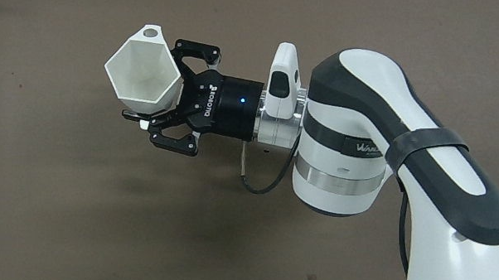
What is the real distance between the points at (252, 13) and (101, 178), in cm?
34.3
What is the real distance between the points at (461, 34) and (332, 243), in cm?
38.2
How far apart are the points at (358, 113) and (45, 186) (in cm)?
50.7
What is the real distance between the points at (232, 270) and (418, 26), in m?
0.471
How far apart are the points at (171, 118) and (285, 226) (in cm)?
25.8
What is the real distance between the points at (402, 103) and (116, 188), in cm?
46.7
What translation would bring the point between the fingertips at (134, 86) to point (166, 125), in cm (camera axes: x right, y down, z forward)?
4.2, 5.2, -0.7
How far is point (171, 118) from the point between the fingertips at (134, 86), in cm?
7.4
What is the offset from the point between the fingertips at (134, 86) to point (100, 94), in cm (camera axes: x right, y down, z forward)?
-6.7, -0.1, 11.5
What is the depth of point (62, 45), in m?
0.870
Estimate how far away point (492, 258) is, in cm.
42.2
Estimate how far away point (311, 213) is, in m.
0.847
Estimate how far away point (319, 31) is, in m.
0.875
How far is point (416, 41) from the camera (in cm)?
87.3
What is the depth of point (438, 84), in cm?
85.9
